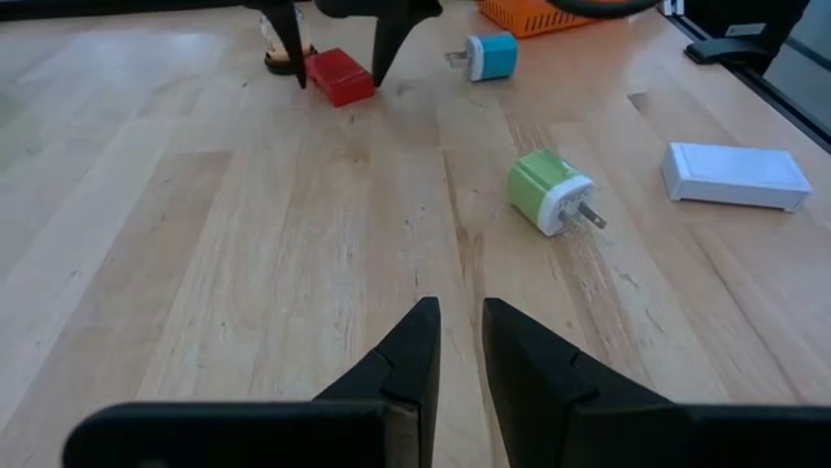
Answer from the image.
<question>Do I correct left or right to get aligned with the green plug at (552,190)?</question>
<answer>right</answer>
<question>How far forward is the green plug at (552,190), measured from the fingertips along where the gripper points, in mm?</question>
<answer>99</answer>
